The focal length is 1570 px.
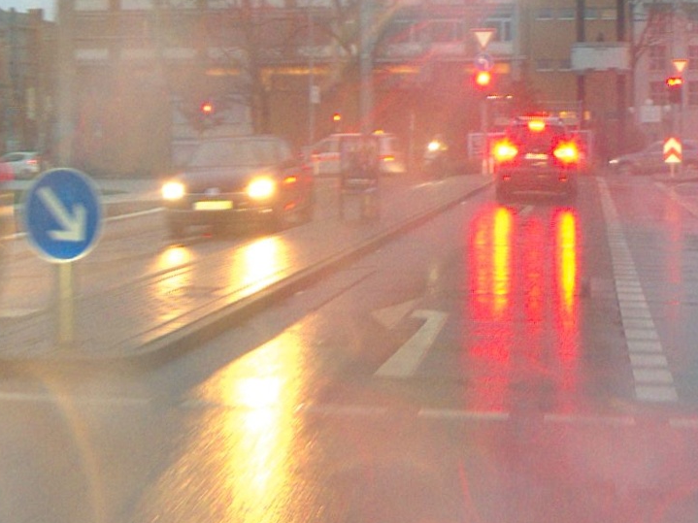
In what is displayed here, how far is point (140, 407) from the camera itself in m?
10.4

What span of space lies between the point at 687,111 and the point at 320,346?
41.1m

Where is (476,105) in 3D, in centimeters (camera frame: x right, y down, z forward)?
(415, -488, 5100)

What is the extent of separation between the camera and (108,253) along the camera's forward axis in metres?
10.4

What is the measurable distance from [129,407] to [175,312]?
0.65 metres

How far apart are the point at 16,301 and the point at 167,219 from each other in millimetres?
1097

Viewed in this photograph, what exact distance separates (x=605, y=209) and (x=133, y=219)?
136 feet

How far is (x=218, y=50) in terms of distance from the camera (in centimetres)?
1042

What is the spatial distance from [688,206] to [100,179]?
44607 millimetres

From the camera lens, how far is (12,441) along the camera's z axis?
1027 cm

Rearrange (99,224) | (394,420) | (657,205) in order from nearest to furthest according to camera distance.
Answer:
(394,420) → (99,224) → (657,205)

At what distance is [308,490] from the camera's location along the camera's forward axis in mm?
10348

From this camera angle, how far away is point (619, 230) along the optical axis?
50.4 meters

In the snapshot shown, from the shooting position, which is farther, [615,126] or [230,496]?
[615,126]

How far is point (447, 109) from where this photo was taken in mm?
51119

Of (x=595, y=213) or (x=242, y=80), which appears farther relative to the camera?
(x=595, y=213)

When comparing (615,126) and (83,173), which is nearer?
(83,173)

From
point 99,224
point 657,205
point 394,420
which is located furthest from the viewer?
point 657,205

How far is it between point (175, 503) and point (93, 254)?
5.36 ft

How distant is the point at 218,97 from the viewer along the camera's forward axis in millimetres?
10488

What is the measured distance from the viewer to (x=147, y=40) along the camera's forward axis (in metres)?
10.3

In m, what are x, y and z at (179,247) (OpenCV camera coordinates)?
(-1.13, -0.09, 10.44)

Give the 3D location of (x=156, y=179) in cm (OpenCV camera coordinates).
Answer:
(-127, -52, 1043)
